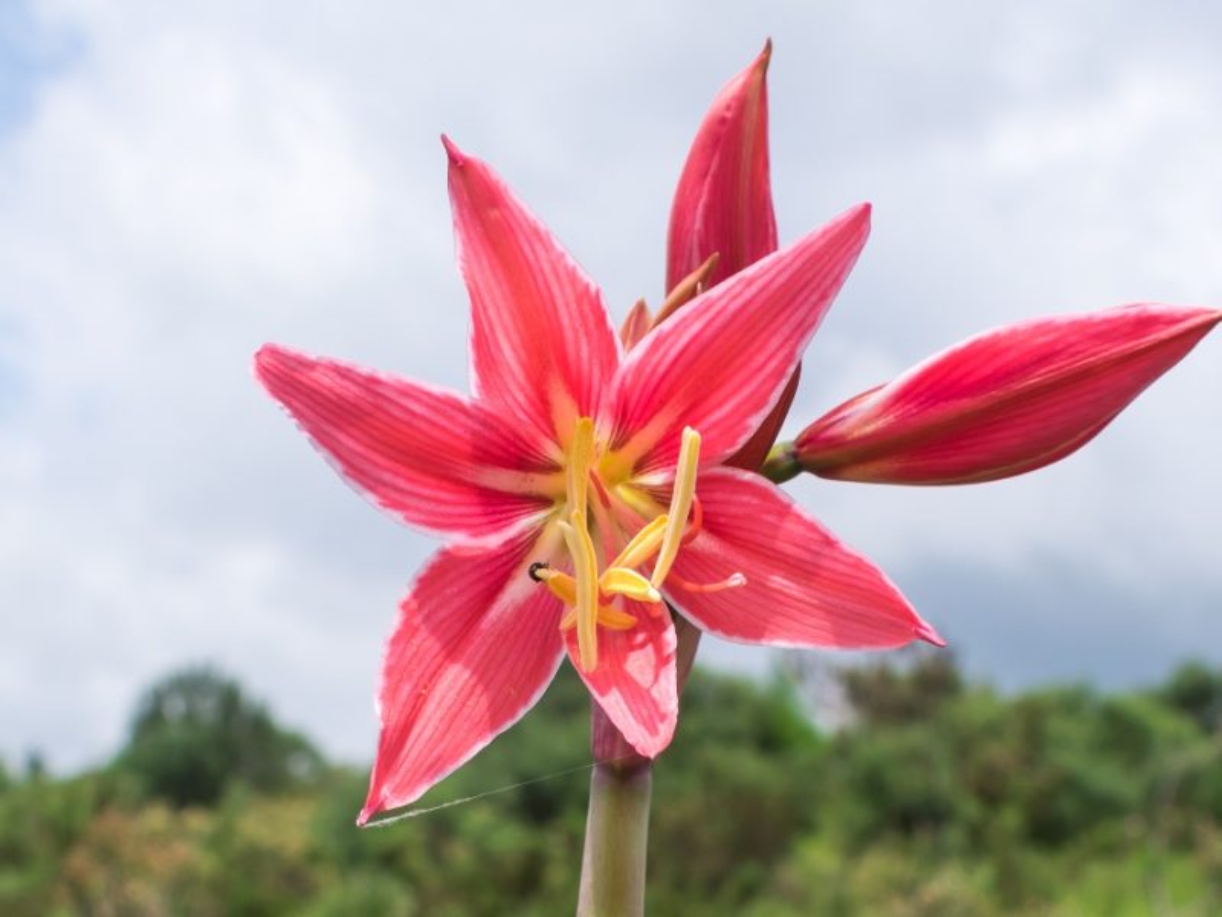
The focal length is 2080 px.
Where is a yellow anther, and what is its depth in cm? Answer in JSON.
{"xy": [678, 505], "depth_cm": 26.4}
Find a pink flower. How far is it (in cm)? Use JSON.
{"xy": [585, 491], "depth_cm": 28.1}
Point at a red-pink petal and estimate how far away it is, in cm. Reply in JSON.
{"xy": [527, 306], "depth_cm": 27.7}
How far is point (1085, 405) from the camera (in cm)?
26.6
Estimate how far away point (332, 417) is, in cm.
26.8
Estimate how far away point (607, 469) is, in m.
0.29
